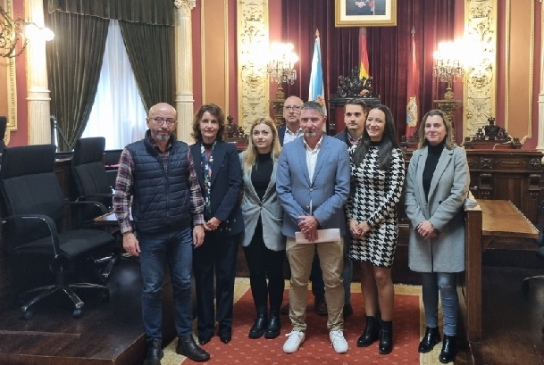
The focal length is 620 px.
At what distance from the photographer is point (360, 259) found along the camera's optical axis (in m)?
3.44

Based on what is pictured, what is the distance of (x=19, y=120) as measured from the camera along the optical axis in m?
6.24

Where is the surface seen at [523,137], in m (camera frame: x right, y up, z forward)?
(3.30, 0.59, 8.17)

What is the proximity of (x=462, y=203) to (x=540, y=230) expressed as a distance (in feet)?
4.80

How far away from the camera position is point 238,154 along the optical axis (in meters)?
3.65

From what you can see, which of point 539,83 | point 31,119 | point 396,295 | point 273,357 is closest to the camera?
point 273,357

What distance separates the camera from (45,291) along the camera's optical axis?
3.97 meters

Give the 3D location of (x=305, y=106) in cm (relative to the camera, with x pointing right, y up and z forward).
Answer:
(18, 41, 334)

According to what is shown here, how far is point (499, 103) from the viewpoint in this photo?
325 inches

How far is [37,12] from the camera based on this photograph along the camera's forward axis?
244 inches

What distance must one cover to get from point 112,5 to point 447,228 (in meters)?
5.43

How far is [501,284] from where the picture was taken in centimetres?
445

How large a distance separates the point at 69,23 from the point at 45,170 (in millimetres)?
3058

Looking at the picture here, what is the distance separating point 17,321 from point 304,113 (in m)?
2.11

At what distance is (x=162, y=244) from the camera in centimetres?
326

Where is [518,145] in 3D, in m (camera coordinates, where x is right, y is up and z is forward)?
(2.76, 0.42, 6.97)

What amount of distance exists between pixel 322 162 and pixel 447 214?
70 centimetres

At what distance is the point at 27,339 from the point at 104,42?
15.4 feet

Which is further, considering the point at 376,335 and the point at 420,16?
the point at 420,16

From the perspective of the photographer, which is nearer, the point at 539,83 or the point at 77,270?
the point at 77,270

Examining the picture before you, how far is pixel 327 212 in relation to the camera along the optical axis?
3.28 m

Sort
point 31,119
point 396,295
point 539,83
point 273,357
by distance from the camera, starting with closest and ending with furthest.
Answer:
point 273,357 < point 396,295 < point 31,119 < point 539,83
